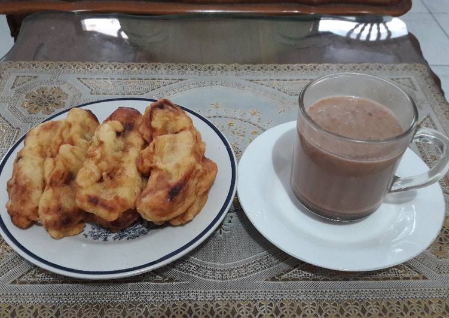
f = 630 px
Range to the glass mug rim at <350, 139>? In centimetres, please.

About 40.7 centimetres from the camera.

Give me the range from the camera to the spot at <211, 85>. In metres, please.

Estimated at 0.603 metres.

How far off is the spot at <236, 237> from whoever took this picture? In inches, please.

That's 18.2 inches.

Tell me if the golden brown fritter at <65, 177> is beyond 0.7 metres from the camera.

No.

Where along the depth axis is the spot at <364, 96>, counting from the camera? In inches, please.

The camera is 18.3 inches from the spot at <364, 96>.

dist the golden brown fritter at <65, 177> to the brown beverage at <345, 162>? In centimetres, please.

Around 19.4 centimetres.

